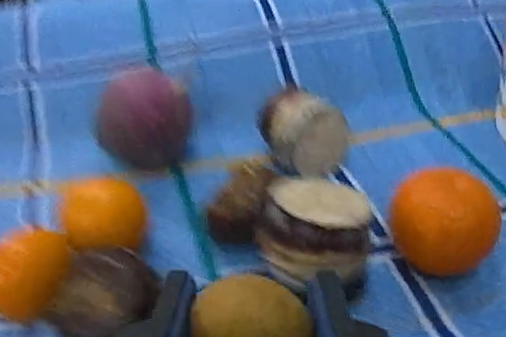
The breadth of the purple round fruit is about 0.046 m.
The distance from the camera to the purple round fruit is 0.226 m.
